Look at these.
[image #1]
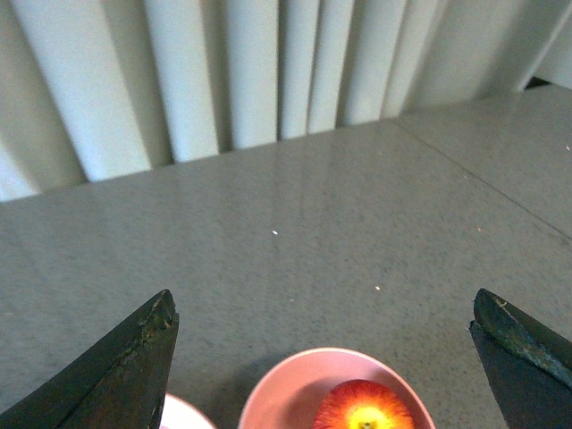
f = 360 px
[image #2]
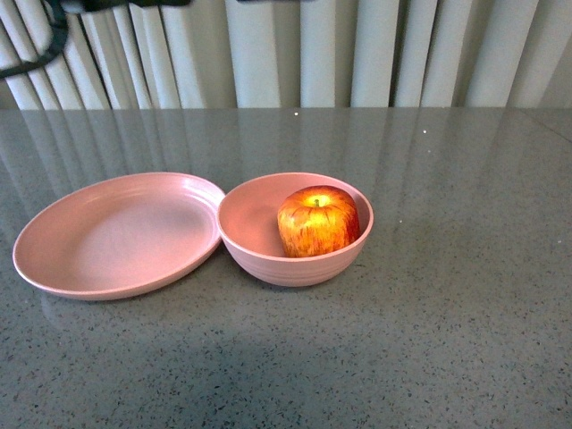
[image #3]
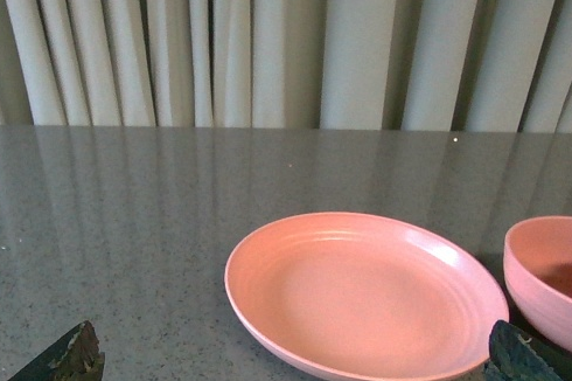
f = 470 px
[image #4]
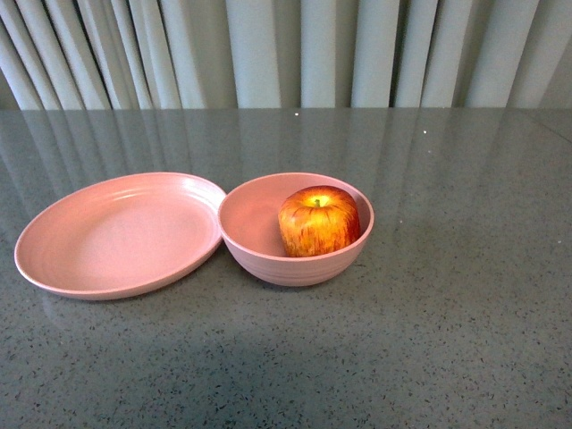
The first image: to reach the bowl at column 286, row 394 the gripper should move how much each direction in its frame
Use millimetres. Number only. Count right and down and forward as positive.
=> [-8, +180, +89]
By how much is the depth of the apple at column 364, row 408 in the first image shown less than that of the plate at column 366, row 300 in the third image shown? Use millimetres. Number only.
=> 112
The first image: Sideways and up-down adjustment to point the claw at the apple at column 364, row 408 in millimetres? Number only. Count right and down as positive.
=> [+44, +159]
